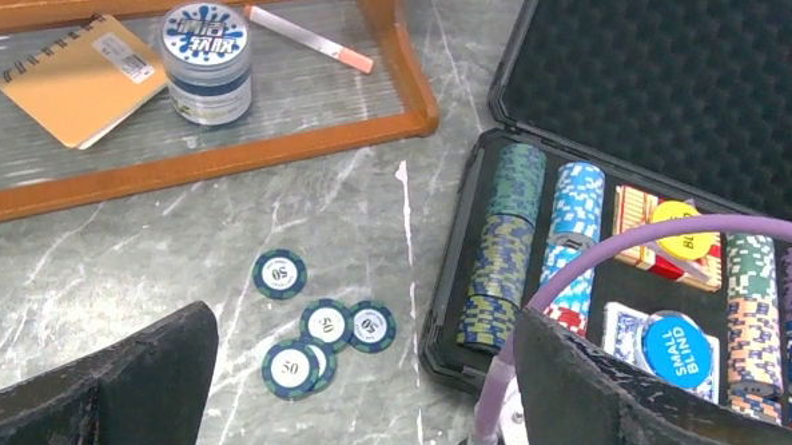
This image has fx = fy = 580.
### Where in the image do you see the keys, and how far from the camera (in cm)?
not in view

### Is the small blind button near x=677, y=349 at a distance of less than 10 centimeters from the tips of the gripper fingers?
no

